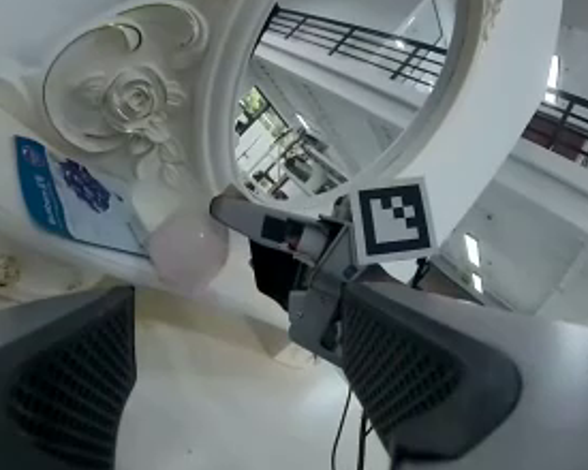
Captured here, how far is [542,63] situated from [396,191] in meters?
1.132

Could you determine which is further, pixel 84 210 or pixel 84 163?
pixel 84 163

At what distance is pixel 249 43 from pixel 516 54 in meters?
0.788

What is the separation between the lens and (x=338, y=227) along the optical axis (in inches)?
10.25

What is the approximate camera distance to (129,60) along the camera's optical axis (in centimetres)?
24.6

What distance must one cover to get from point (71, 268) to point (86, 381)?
20.4 cm

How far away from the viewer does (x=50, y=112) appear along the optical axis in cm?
23.1

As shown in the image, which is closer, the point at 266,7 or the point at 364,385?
the point at 364,385

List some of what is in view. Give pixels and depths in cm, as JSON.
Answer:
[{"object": "bottle", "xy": [189, 251], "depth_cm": 30.0}]

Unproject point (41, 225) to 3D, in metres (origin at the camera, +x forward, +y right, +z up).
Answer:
(0.185, -0.168, -0.004)

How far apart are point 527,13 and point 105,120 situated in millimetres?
965

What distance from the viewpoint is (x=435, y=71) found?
0.599 meters

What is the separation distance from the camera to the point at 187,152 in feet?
1.144

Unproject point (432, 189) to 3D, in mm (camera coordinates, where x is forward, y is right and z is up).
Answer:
(772, 340, 98)

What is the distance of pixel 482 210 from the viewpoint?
3.351 m

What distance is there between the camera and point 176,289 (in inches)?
12.02

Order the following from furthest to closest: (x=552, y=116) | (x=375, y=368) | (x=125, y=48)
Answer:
(x=552, y=116) > (x=125, y=48) > (x=375, y=368)

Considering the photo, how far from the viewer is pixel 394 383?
8.5 cm
